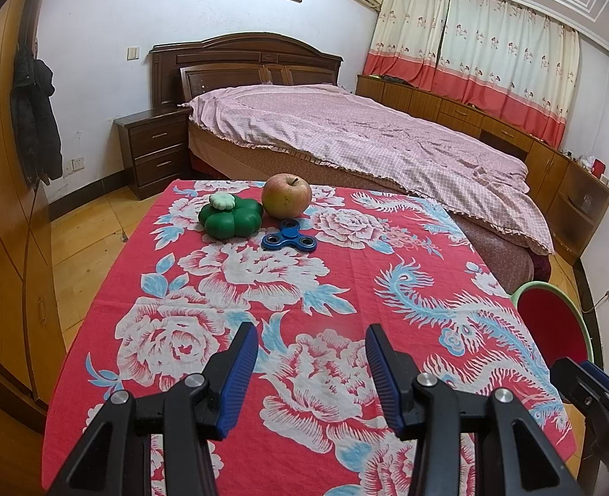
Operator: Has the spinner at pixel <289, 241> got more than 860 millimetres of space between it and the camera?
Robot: no
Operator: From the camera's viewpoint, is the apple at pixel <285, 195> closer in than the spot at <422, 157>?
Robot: yes
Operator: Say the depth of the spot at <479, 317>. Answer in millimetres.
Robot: 284 millimetres
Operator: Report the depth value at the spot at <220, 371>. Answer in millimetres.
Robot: 79 millimetres
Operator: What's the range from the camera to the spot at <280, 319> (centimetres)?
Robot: 26.8 centimetres
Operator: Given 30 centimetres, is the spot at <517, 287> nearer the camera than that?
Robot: no
